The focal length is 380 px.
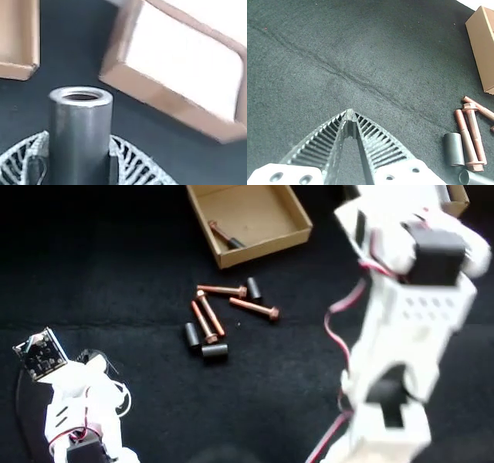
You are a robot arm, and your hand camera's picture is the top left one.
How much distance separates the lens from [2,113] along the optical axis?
1.219ft

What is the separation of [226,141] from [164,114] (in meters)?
0.098

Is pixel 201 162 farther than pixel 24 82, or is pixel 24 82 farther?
pixel 201 162

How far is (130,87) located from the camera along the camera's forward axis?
0.431m

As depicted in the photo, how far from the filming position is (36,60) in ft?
1.198

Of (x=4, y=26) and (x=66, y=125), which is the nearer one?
(x=66, y=125)

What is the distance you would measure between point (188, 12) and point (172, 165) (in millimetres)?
185

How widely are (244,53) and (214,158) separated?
142mm

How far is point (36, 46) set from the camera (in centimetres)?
36.8

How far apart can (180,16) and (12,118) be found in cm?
23.6

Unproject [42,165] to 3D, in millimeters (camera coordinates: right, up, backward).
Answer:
(-26, -24, -122)

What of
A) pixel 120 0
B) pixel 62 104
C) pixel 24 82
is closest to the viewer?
pixel 62 104

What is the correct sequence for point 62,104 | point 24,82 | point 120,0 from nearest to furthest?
1. point 62,104
2. point 24,82
3. point 120,0

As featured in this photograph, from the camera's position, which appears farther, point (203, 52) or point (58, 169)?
point (203, 52)

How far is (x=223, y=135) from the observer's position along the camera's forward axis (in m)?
0.481

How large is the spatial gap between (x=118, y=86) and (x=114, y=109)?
0.027m

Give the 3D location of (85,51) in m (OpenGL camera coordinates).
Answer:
(-0.045, 0.048, -0.443)

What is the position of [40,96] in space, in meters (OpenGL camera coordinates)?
(-0.087, -0.004, -0.398)

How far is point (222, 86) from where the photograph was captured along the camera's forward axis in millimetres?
481

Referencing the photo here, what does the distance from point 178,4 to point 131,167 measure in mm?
372

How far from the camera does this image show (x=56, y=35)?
1.415ft

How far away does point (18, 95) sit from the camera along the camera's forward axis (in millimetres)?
386

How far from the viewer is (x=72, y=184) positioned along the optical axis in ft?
0.396
